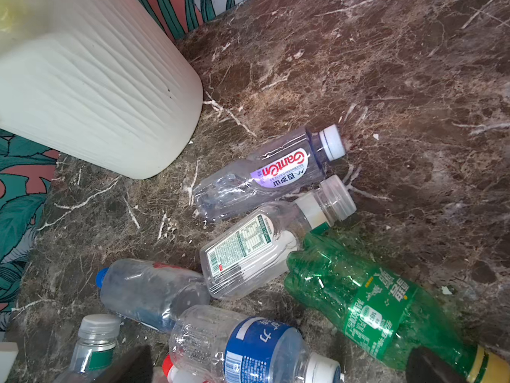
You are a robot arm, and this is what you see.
Q1. In 'from the camera, the yellow cap at (490, 375) is on the ___ of the green bottle at (383, 311)', which option is incorrect, right or left?
A1. Left

Q2. If the green bottle at (383, 311) were nudged slightly to the left from the camera's view, would the green bottle at (383, 311) and the yellow cap at (490, 375) end up closer together or further apart?
A2. Further apart

